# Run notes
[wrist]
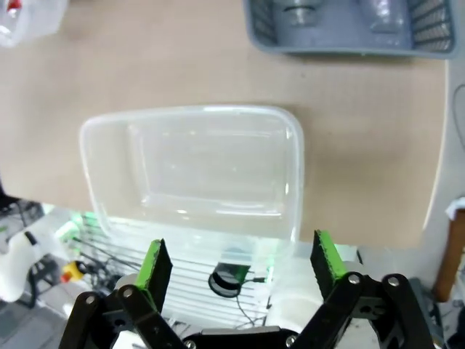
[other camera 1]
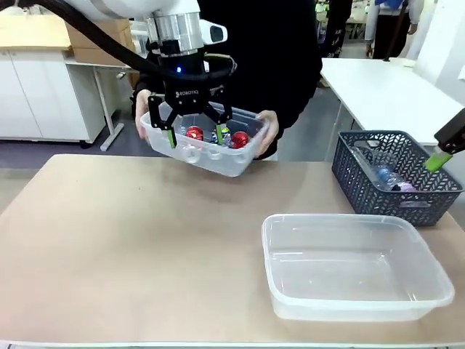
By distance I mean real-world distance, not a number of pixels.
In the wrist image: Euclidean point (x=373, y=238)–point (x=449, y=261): 118 cm
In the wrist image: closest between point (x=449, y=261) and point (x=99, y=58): point (x=99, y=58)
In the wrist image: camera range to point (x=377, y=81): 31 cm
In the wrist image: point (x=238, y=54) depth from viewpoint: 35 cm
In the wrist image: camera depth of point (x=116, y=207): 45 cm
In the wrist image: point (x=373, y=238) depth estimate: 39 cm
